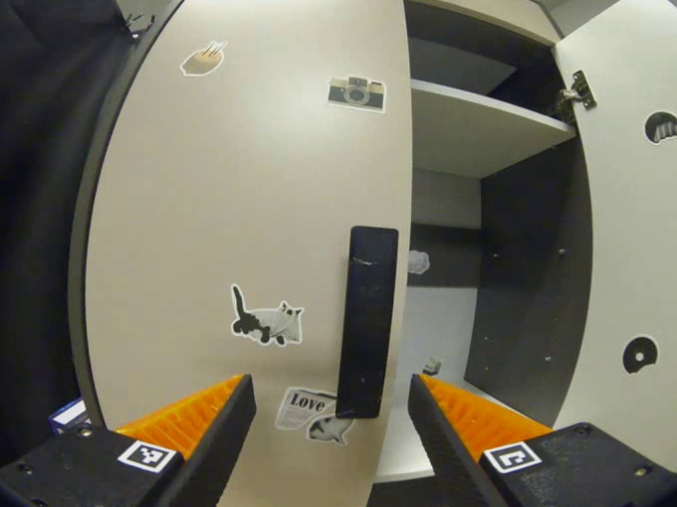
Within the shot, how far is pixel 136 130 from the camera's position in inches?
7.95

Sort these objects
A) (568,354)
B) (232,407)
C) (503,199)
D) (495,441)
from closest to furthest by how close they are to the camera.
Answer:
(495,441), (232,407), (568,354), (503,199)

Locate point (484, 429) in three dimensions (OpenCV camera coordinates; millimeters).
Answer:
(52, 73, 90)

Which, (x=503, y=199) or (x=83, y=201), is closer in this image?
(x=83, y=201)

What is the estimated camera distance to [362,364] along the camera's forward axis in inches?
8.26

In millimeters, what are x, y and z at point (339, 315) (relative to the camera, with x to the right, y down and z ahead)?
(1, 51, 226)

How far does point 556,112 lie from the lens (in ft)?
1.135

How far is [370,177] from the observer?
0.772 ft

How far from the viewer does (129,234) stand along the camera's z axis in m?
0.200

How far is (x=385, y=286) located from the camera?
8.40 inches

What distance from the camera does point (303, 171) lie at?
22.6 cm

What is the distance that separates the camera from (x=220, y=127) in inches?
8.49

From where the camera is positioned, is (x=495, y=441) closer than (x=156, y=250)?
Yes

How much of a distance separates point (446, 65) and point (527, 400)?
2.074ft

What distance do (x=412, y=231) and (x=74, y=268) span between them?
1.657 ft

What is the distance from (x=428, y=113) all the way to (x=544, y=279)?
31.5cm

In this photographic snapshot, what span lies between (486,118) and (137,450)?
0.456 m

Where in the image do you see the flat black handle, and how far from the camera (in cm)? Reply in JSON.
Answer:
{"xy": [366, 320], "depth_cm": 21.1}
